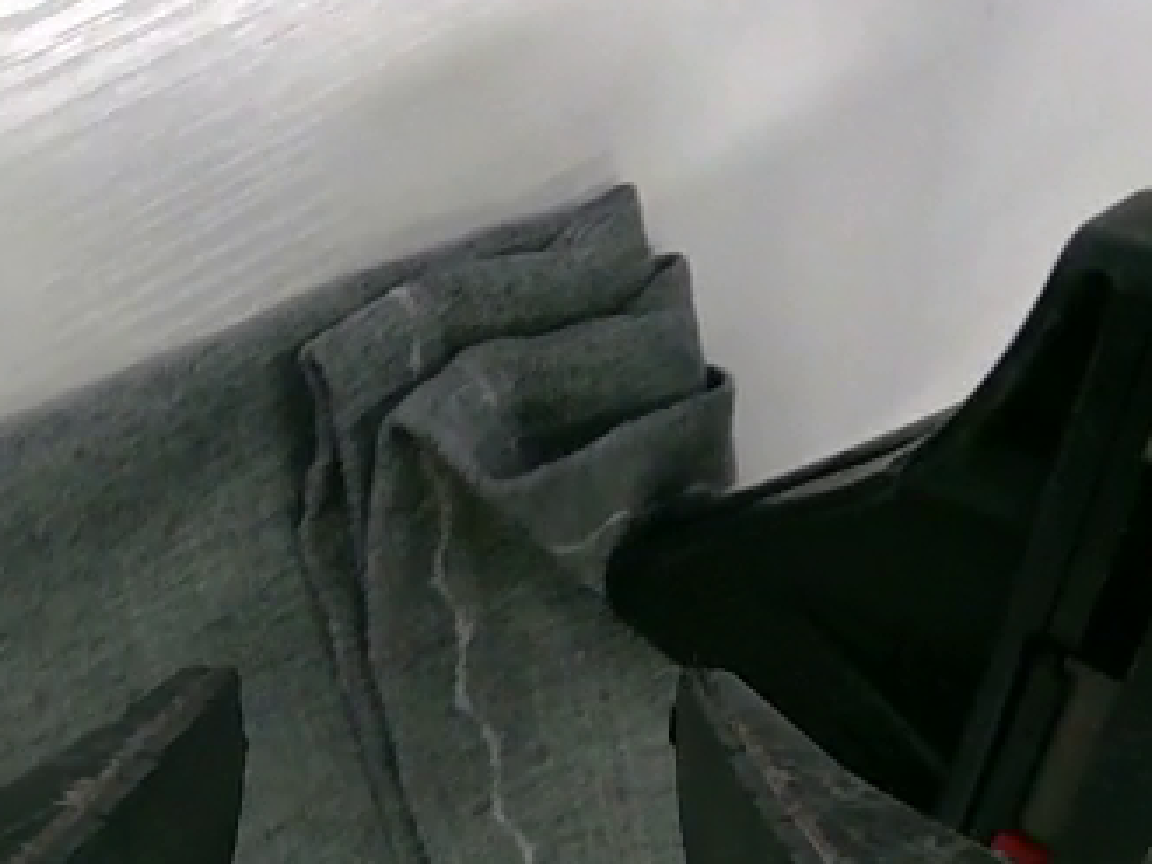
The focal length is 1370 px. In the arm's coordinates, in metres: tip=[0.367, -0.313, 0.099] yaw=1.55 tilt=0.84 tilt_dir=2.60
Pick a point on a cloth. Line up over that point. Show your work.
Cloth: at (365, 501)
Spot straight below the gripper: (221, 555)
Offset right in the picture ≈ 0.023 m
Offset up in the picture ≈ 0.008 m
Picture right, in the arm's axes = (cos(yaw), sin(yaw)) = (cos(1.55), sin(1.55)) = (0.021, 1.000)
Picture up, in the arm's axes = (-sin(yaw), cos(yaw)) = (-1.000, 0.021)
Move = offset right × picture right + offset up × picture up = 0.023 × (0.021, 1.000) + 0.008 × (-1.000, 0.021) = (-0.008, 0.023) m
New position = tip + move = (0.367, -0.313) + (-0.008, 0.023) = (0.359, -0.290) m
Length of the move = √((-0.008)² + 0.023²) = 0.024 m
Lined up to begin with (within 0.02 m)? 0.024 ≥ 0.02, so no
